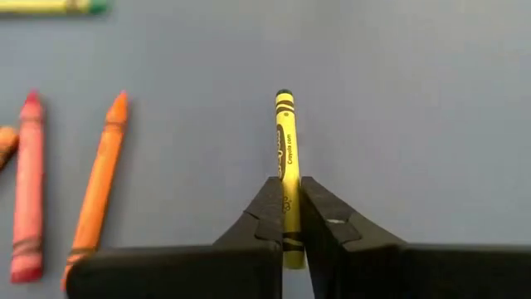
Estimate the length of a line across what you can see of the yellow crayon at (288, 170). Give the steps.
Actual size ≈ 7.6 cm
Edge pixels: (283, 89), (294, 269)
Size in the image = √((294 - 283)² + (269 - 89)²) = 180 px
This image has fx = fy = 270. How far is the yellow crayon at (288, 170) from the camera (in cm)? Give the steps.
Distance = focal length · actual size / size in the image = 270 · 7.6 / 180 = 11.4 cm
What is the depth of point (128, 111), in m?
0.14
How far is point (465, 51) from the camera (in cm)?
19.9
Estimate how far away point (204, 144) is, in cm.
14.1
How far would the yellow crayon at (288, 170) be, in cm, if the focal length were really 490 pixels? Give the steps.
Distance = focal length · actual size / size in the image = 490 · 7.6 / 180 = 20.7 cm
